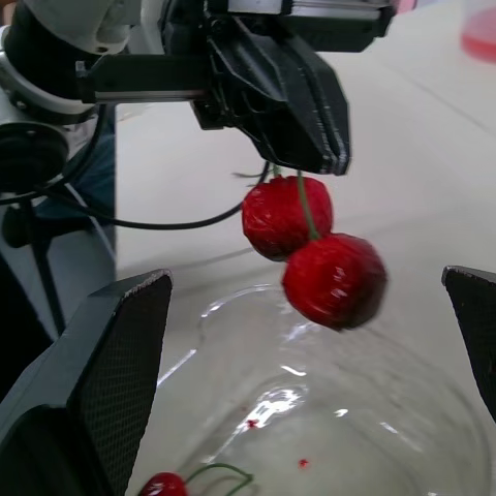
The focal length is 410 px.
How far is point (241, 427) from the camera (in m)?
0.244
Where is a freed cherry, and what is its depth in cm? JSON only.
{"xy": [336, 278], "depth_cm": 10.3}
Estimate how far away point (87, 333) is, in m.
0.065
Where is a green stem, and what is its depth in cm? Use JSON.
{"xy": [301, 191], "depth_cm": 12.5}
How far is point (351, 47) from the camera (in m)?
0.148
